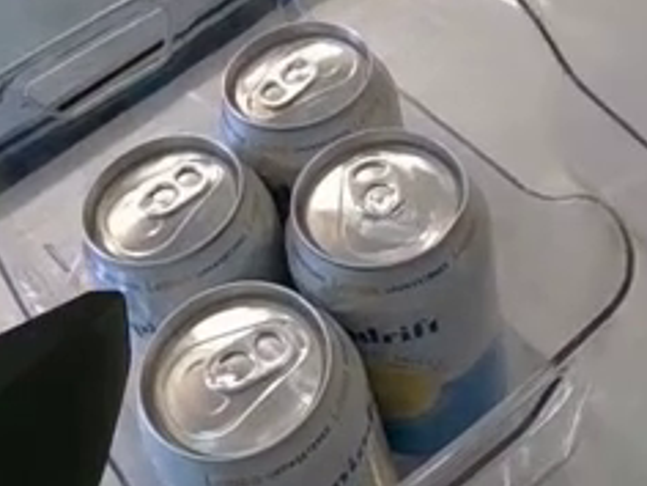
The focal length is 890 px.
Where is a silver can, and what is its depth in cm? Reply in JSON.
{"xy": [182, 226], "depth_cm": 28.8}
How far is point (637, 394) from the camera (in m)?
0.349
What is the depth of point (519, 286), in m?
0.390
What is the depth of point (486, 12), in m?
0.513
